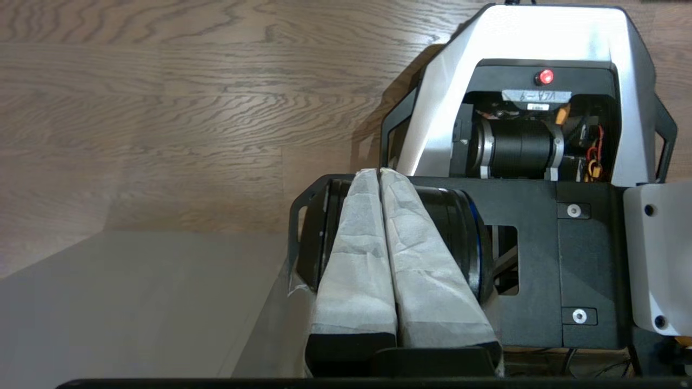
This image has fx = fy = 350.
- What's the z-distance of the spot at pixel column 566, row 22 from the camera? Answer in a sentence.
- In camera coordinates, the spot at pixel column 566, row 22 has a depth of 62.1 centimetres.
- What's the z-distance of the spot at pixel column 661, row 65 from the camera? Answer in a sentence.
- In camera coordinates, the spot at pixel column 661, row 65 has a depth of 86.5 centimetres.
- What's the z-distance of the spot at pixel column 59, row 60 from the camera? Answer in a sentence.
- In camera coordinates, the spot at pixel column 59, row 60 has a depth of 91.1 centimetres.
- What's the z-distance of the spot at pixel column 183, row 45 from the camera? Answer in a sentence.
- In camera coordinates, the spot at pixel column 183, row 45 has a depth of 89.0 centimetres.
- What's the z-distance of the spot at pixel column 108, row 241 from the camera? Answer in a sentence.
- In camera coordinates, the spot at pixel column 108, row 241 has a depth of 96.0 centimetres.
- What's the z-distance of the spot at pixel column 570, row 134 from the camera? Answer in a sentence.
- In camera coordinates, the spot at pixel column 570, row 134 has a depth of 74.5 centimetres.
